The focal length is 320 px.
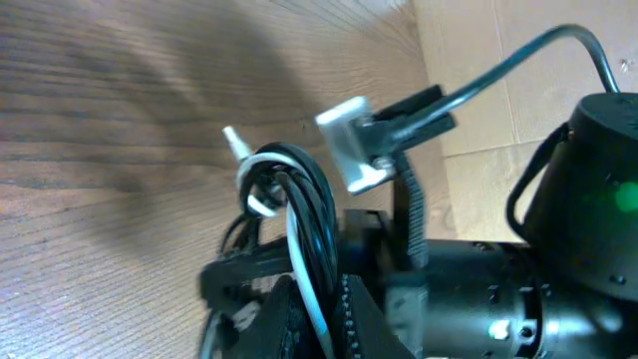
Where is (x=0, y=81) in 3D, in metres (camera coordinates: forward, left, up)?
(0.185, 0.185, 0.057)

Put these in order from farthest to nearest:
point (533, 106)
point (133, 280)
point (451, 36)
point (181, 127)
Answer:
point (451, 36), point (533, 106), point (181, 127), point (133, 280)

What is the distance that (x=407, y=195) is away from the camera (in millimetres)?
147

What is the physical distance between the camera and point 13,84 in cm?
18.9

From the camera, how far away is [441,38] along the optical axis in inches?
31.52

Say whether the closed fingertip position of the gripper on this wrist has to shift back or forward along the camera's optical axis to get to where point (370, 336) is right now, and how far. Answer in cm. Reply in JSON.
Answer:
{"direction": "back", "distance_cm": 3.4}

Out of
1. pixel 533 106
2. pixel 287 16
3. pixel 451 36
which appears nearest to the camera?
pixel 287 16

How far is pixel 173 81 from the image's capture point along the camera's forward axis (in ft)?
0.888

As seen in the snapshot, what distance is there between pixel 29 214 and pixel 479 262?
247 millimetres

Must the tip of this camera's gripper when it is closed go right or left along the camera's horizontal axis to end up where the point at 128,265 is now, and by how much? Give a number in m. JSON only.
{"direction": "left", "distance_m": 0.135}

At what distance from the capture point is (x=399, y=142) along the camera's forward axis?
0.138 metres

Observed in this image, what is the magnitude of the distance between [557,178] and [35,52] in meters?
0.288

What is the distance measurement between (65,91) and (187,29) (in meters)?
0.120

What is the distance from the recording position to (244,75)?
33.5cm

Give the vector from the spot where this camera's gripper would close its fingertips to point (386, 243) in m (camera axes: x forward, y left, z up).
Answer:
(0.064, -0.033, 0.002)

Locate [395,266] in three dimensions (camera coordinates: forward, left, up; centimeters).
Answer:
(14.3, -3.3, -3.8)

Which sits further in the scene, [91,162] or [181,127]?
[181,127]

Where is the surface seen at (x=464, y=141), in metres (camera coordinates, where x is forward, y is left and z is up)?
(0.811, -0.358, 0.097)

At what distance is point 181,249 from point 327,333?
8.32 inches

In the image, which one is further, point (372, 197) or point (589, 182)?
point (372, 197)

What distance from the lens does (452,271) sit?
0.470ft

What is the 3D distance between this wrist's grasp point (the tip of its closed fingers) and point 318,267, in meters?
0.014

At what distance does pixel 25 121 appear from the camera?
7.53 inches

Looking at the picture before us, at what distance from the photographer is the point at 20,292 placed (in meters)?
0.180

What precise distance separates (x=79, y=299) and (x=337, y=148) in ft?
0.632

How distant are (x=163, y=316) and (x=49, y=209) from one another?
10.7 centimetres

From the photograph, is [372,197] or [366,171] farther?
[372,197]
